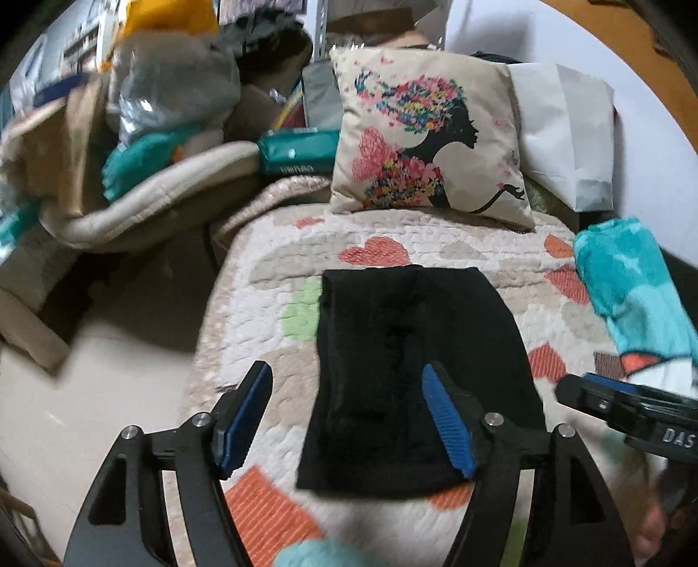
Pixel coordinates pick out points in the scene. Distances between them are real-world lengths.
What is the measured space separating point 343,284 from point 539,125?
0.567m

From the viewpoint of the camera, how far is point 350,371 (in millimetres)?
168

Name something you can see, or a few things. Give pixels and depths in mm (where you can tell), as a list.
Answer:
- flower-haired silhouette (428, 140): 356 mm
- turquoise blanket (633, 284)
- white pillow (567, 131)
- heart-patterned quilt (458, 257): 354 mm
- black pants (415, 371): 180 mm

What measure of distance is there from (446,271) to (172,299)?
2.821 ft

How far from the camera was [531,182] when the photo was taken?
0.485 m

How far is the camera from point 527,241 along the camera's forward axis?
1.280 feet

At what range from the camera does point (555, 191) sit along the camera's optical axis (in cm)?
42.4

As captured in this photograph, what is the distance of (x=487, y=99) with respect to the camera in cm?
34.2

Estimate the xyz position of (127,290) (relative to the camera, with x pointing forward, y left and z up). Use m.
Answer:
(0.775, 0.853, 0.011)

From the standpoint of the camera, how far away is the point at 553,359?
237 millimetres

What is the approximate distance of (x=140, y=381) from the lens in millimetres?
537

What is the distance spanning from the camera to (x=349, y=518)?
0.138 metres

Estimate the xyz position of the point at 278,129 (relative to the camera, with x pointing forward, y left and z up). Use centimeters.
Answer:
(59.6, 18.5, 43.4)

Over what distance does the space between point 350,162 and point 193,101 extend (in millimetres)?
442

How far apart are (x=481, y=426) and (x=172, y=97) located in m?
0.727

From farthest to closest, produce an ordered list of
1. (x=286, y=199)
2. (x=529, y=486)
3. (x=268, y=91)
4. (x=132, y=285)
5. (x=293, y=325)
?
(x=132, y=285)
(x=268, y=91)
(x=286, y=199)
(x=293, y=325)
(x=529, y=486)

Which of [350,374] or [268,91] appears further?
[268,91]

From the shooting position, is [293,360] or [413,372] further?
[293,360]
